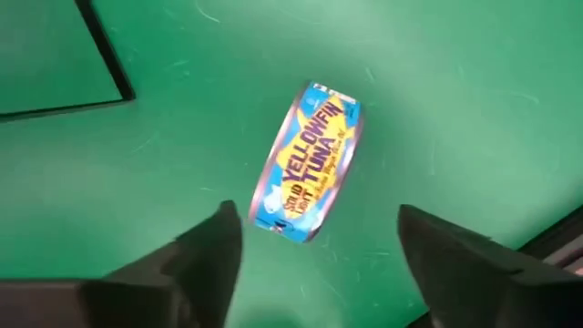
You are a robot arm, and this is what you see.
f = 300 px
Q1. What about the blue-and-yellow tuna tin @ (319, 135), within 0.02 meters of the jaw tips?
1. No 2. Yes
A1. 1

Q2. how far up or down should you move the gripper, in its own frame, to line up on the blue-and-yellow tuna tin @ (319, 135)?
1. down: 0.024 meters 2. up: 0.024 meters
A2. 2

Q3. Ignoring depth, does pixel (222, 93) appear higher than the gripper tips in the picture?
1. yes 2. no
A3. 1

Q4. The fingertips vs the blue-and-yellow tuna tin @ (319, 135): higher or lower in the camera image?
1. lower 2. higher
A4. 1

